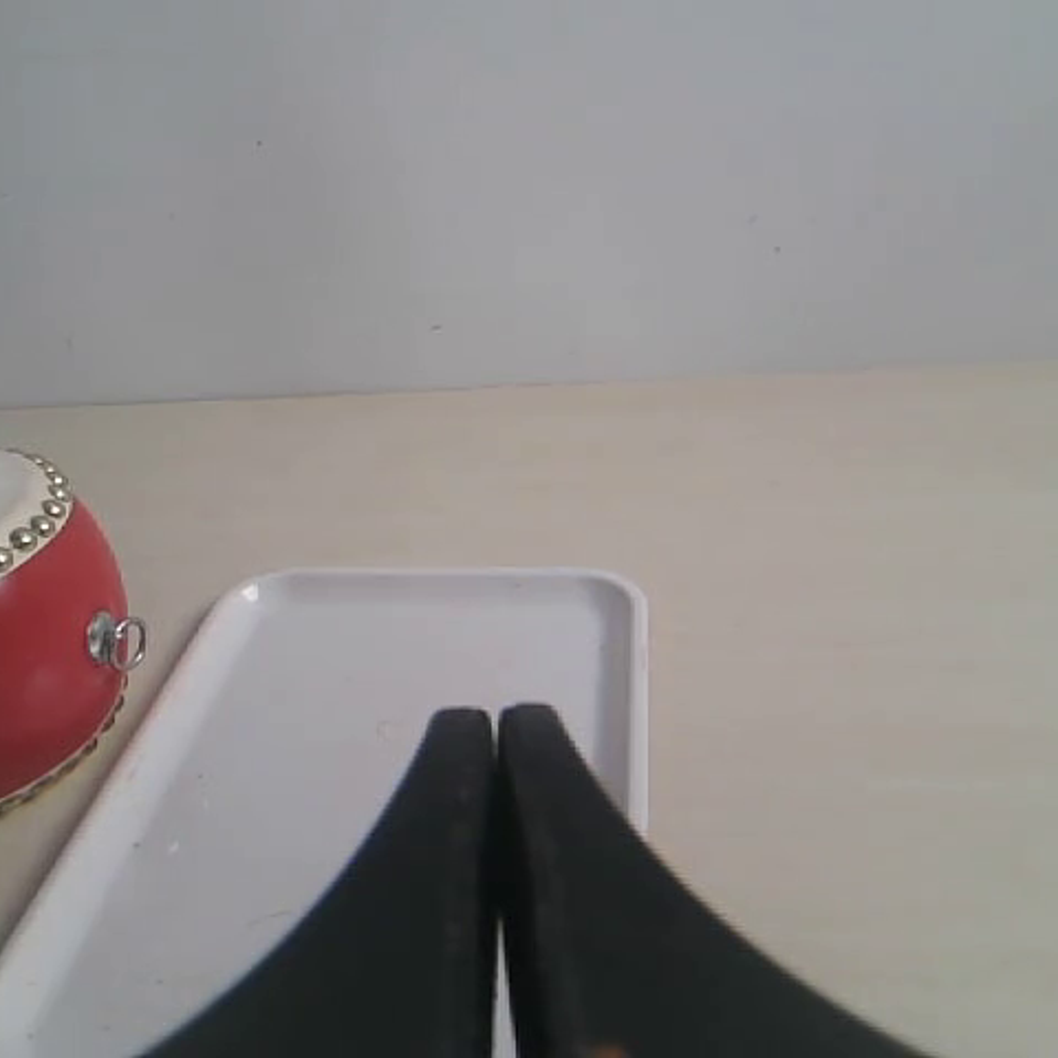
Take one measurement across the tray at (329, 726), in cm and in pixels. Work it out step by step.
Actual size ≈ 24.7 cm
Edges: (40, 887), (647, 614)
Size in the image = √((647 − 40)² + (887 − 614)²) = 666 px
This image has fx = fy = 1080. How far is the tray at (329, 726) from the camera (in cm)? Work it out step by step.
Depth = focal length × actual size / size in the image = 1080 × 24.7 / 666 = 40.1 cm
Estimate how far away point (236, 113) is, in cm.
60.1
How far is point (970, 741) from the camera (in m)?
0.39
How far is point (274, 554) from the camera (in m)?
0.53
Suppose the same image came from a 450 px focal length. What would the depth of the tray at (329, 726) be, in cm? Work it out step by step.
Depth = focal length × actual size / size in the image = 450 × 24.7 / 666 = 16.7 cm
